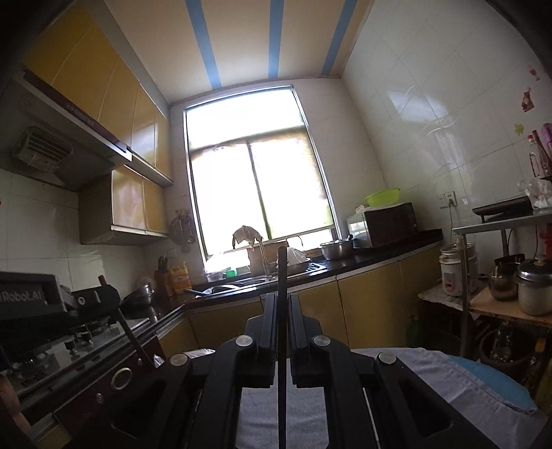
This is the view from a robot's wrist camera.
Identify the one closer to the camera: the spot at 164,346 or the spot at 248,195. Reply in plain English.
Of the spot at 164,346 and the spot at 248,195, the shallower in depth is the spot at 164,346.
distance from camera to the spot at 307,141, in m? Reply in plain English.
From the lens, the spot at 307,141 is about 1.80 m away.
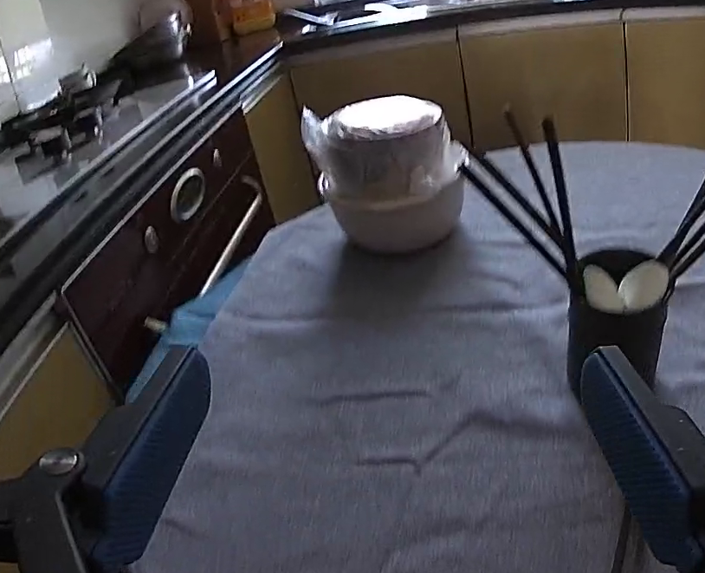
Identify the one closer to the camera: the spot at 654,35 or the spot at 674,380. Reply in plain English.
Of the spot at 654,35 and the spot at 674,380, the shallower in depth is the spot at 674,380.
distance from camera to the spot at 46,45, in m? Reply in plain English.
From the lens, the spot at 46,45 is about 1.08 m away.
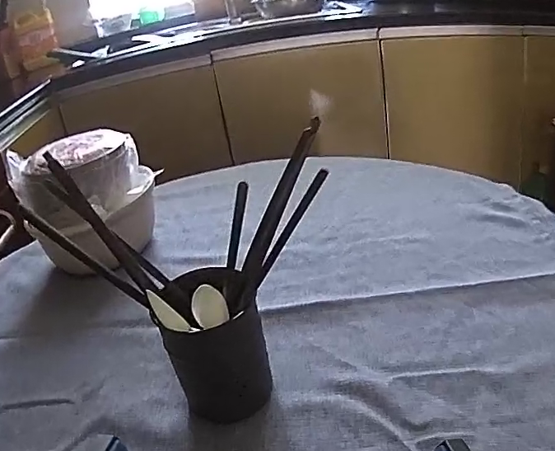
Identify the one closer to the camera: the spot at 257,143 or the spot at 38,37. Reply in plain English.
Of the spot at 257,143 and the spot at 38,37, the shallower in depth is the spot at 257,143.
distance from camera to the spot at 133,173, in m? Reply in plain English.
From the lens, the spot at 133,173 is about 0.62 m away.
